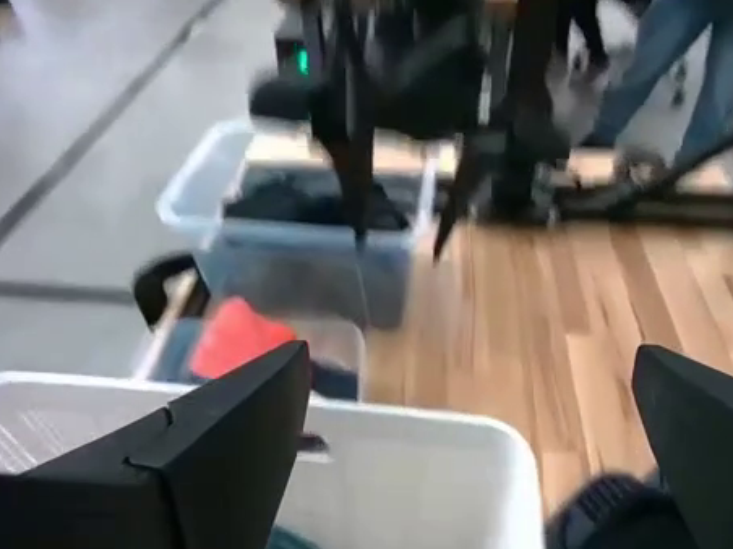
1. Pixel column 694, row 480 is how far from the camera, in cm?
8.1
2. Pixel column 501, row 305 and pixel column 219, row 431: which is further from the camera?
pixel column 501, row 305
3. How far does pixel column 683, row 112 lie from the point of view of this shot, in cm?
276.9
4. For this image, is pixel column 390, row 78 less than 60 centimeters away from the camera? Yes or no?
yes
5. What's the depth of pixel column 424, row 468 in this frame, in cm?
29.5
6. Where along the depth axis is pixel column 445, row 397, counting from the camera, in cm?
52.9
